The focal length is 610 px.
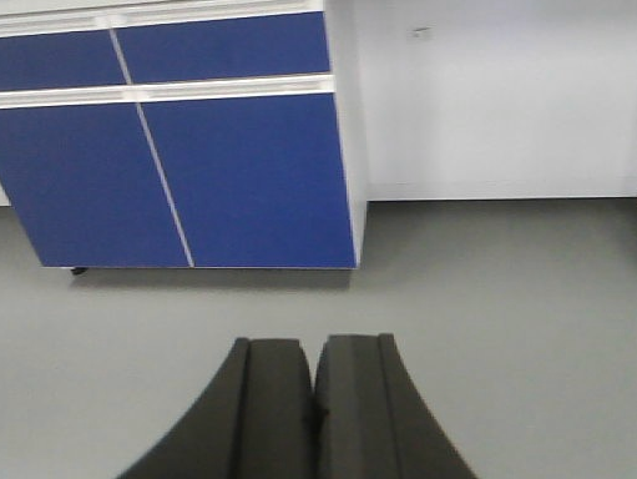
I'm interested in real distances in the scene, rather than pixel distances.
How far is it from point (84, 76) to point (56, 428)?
68.2cm

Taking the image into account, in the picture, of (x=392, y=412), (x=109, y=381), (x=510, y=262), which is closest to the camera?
(x=392, y=412)

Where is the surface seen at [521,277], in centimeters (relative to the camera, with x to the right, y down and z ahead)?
(45.0, 8.4, 137.2)

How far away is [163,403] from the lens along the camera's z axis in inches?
48.11

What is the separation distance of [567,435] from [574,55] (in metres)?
0.791

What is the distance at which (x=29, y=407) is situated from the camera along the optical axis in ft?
4.151

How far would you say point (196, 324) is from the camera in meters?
1.395

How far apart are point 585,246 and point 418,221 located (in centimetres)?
39.6

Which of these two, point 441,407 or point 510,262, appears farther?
point 510,262

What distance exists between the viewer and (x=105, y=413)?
122.1 centimetres

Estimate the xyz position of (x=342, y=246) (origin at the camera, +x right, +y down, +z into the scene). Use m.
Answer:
(0.052, 0.015, 1.329)

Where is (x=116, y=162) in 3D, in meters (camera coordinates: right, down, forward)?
(-0.424, -0.161, 1.286)

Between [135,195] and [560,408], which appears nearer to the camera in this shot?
[560,408]

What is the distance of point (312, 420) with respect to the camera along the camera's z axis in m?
0.098

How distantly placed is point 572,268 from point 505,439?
48.6 cm

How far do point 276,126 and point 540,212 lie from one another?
0.755 metres

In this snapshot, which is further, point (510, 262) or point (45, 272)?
point (45, 272)

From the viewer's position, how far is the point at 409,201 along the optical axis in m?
1.666

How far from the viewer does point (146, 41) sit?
1105mm

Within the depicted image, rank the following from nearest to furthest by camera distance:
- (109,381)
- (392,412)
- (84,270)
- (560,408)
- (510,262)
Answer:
1. (392,412)
2. (560,408)
3. (109,381)
4. (510,262)
5. (84,270)

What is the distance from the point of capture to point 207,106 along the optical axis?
3.831 ft

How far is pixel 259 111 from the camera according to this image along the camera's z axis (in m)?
1.158

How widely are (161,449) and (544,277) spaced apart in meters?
1.381
